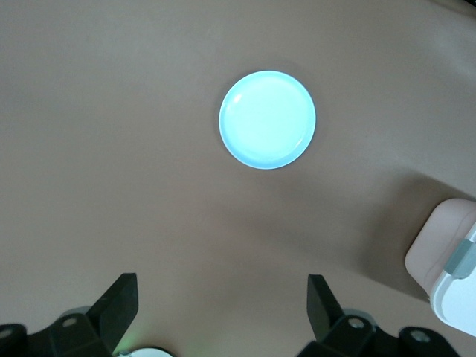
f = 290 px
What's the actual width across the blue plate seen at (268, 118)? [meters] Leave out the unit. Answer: 0.187
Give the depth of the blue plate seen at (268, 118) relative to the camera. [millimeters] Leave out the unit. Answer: 564
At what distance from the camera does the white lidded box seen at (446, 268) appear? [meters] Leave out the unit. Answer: 0.488
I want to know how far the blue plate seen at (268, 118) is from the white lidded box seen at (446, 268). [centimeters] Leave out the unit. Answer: 41.1
